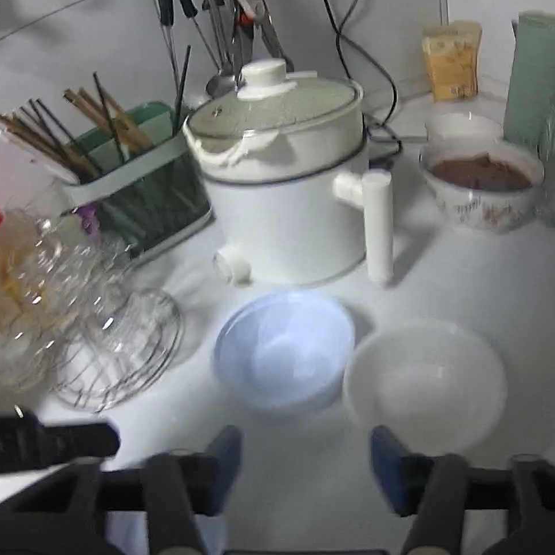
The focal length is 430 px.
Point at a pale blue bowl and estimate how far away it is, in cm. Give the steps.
Position in the image: (285, 355)
Edges: (284, 291), (284, 413)
Apparent size = 413 − 291 = 122 px
True size ≈ 10.9 cm
Depth = focal length × true size ÷ apparent size = 430 × 10.9 ÷ 122 = 38.4 cm
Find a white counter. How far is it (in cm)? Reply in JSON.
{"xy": [551, 301], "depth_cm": 38.1}
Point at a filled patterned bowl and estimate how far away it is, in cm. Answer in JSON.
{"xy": [482, 181], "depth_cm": 44.9}
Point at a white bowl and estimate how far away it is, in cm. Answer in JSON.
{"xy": [425, 375], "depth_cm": 34.8}
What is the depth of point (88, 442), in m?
0.155
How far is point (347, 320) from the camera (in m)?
0.350
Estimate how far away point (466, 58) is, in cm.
71.0
